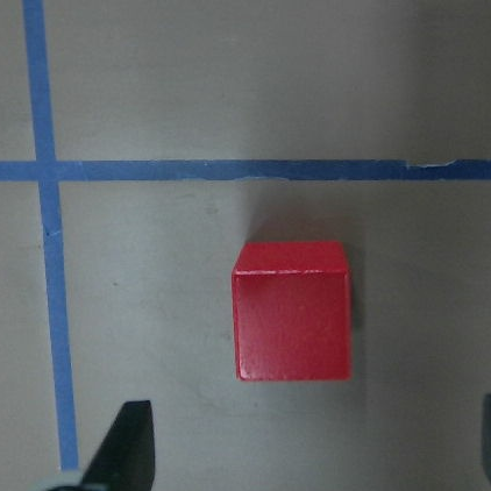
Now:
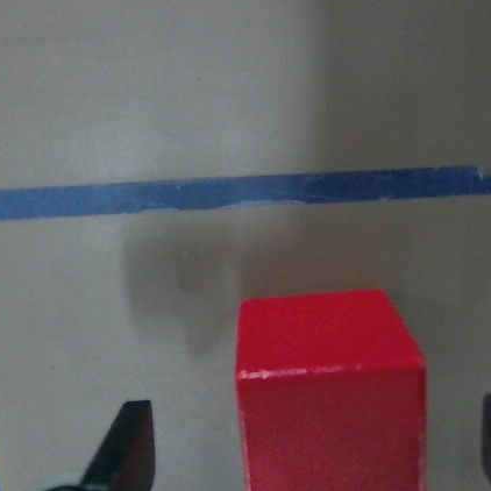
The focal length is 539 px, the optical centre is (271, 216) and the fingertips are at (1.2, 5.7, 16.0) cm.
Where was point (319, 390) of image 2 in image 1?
[282, 284]
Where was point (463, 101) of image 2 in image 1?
[396, 117]
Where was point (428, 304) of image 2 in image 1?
[372, 255]
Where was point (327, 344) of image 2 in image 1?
[290, 260]
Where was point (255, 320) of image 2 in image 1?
[250, 251]
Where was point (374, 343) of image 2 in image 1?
[321, 263]
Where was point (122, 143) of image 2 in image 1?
[172, 134]
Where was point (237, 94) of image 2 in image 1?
[247, 106]
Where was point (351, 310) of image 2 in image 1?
[314, 249]
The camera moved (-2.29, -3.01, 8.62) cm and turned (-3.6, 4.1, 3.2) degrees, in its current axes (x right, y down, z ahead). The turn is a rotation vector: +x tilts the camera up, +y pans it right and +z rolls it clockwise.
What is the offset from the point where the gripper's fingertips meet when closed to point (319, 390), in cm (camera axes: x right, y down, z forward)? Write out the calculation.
Same point in image 1: (282, 284)
Lens distortion: small
With the camera's turn undone = (282, 284) rotated by (3.6, -4.1, -3.2) degrees = (246, 250)
Disparity in y = 250 - 390 = -140 px
Pixels from centre = 250 - 216 = 34 px
Depth = (focal length * move down - pixels from centre * move ahead) / disparity = (539 * (-3.01) - 34 * 8.62) / (-140) = (-1622.39 - 293.08) / (-140) = -1915.47 / (-140) = 13.7 cm
Right of the camera = (x - centre x) * depth / focal length = (319 - 271) * 13.7 / 539 = 1.2 cm
Down from the camera = (y - centre y) * depth / focal length = (390 - 216) * 13.7 / 539 = 4.4 cm
Offset = (right, down, depth) - fingertips = (1.2, 4.4, 13.7) - (1.2, 5.7, 16.0) = (0.0, -1.3, -2.3) cm
Is that point where the fingertips would close? maybe
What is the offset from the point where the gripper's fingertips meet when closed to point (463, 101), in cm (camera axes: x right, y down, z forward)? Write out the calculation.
Same point in image 1: (396, 117)
Lens distortion: small
With the camera's turn undone = (396, 117) rotated by (3.6, -4.1, -3.2) degrees = (351, 77)
Disparity in x = 351 - 463 = -112 px
Pixels from centre = 351 - 271 = 80 px
Depth = (focal length * move right - pixels from centre * move ahead) / disparity = (539 * (-2.29) - 80 * 8.62) / (-112) = (-1234.31 - 689.6) / (-112) = -1923.91 / (-112) = 17.2 cm
Right of the camera = (x - centre x) * depth / focal length = (463 - 271) * 17.2 / 539 = 6.1 cm
Down from the camera = (y - centre y) * depth / focal length = (101 - 216) * 17.2 / 539 = -3.7 cm
Offset = (right, down, depth) - fingertips = (6.1, -3.7, 17.2) - (1.2, 5.7, 16.0) = (4.9, -9.4, 1.2) cm
Is that point where the fingertips would close? no
